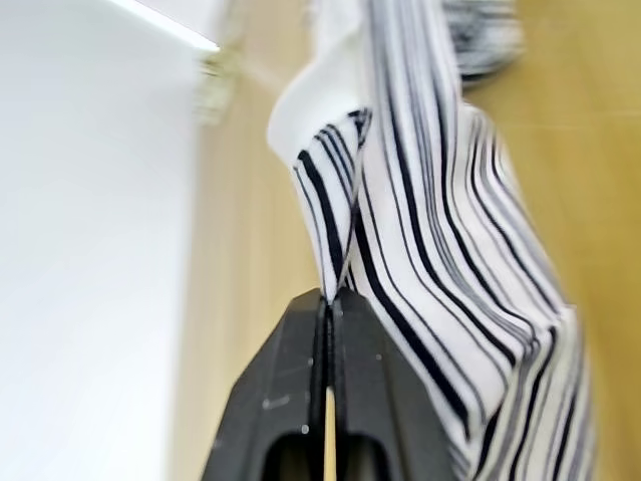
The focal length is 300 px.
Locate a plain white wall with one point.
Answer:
[90,251]

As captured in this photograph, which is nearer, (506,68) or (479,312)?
(479,312)

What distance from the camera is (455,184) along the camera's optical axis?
166 millimetres

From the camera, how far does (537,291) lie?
137mm

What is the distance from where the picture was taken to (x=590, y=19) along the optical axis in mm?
155

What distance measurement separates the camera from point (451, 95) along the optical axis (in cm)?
17.9

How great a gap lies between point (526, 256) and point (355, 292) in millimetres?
107

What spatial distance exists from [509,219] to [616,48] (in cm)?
9.2

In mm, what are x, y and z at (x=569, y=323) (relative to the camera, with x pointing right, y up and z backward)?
(106, -36, -126)

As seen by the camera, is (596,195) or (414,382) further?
(596,195)

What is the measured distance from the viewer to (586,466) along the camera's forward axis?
0.115m

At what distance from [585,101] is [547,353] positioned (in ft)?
0.403

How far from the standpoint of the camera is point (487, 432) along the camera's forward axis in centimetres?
12.6

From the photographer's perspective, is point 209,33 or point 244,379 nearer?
point 244,379

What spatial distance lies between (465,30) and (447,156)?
82 millimetres

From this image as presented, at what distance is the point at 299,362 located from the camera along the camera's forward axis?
2.43 inches

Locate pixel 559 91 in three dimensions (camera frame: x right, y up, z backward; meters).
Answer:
(0.124, 0.077, -0.161)

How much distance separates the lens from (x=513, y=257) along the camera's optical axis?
0.147 m
